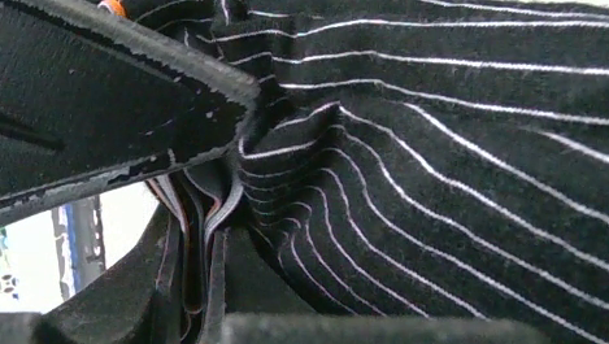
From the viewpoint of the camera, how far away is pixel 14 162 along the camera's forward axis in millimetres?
91

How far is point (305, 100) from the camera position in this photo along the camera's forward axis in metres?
0.112

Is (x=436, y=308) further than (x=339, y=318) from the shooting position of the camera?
Yes

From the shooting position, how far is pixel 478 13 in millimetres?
87

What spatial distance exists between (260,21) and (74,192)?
0.054 m

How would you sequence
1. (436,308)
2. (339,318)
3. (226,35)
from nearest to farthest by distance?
(339,318)
(436,308)
(226,35)

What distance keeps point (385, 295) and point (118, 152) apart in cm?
5.3

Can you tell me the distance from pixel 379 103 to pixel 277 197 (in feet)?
0.097

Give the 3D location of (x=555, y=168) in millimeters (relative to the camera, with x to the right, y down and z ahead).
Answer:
(33, -1, 80)

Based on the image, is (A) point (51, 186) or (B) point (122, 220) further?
(B) point (122, 220)

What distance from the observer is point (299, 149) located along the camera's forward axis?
110 millimetres

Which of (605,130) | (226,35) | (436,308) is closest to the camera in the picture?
(605,130)

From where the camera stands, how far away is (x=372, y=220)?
105mm

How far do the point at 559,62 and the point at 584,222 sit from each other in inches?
0.81

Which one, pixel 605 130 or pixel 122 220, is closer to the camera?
pixel 605 130

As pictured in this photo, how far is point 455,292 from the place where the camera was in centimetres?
9.3

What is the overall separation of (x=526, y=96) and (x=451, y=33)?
1.6cm

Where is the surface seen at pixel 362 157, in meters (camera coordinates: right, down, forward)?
(0.010, -0.003, 0.107)

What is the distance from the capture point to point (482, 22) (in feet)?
0.281

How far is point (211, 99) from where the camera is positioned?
95 millimetres

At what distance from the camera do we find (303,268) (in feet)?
0.387

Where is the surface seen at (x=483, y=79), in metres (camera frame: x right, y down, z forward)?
(0.026, -0.014, 0.086)
